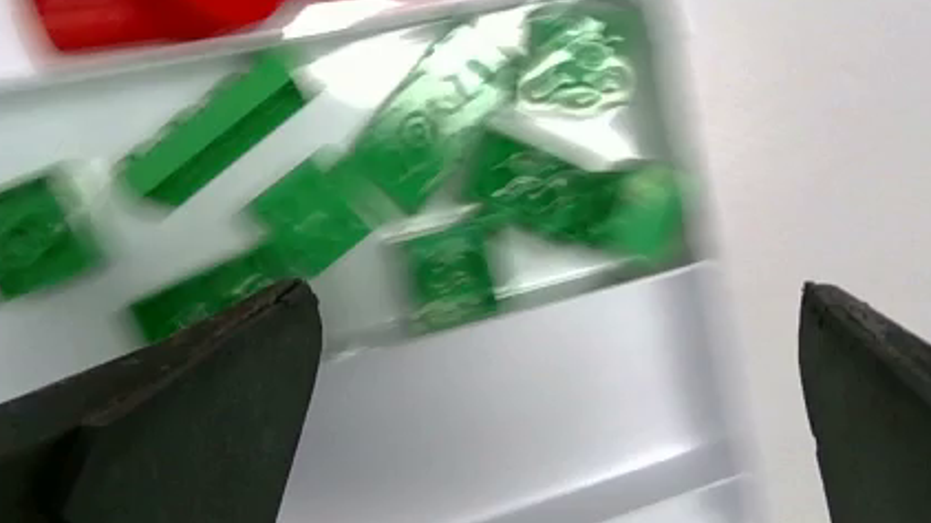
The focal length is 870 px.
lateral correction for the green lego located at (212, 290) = left
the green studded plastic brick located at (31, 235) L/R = left
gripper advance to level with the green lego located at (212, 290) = 6.8 centimetres
